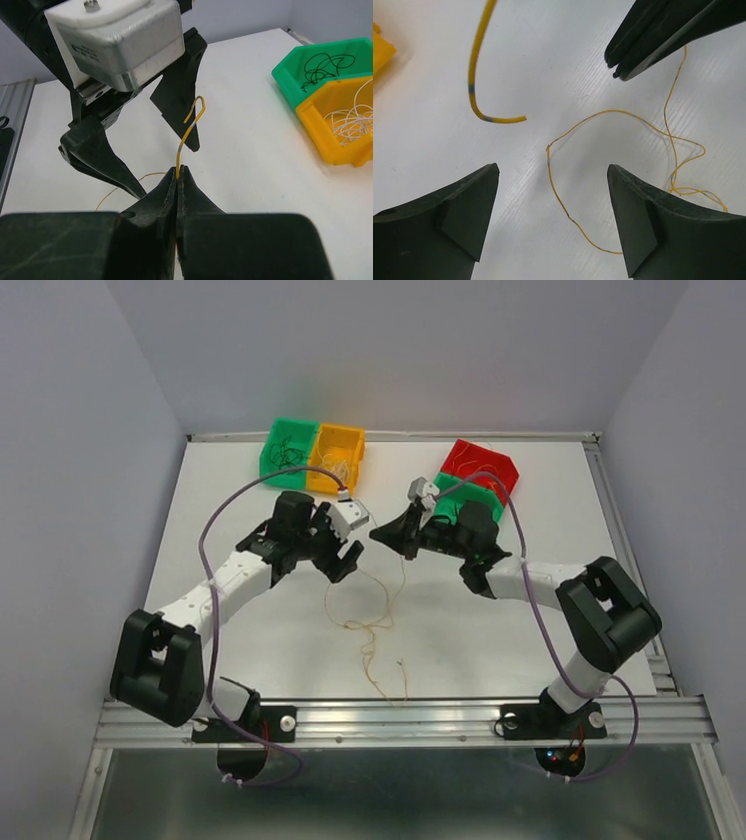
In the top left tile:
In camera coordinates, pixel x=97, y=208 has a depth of 34.6 cm.
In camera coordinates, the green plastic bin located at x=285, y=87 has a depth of 44.1 cm.
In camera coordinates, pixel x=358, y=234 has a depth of 28.9 cm.
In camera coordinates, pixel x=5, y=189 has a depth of 38.5 cm.
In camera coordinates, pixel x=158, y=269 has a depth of 6.3 cm.
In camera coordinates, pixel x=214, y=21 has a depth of 62.8 cm.
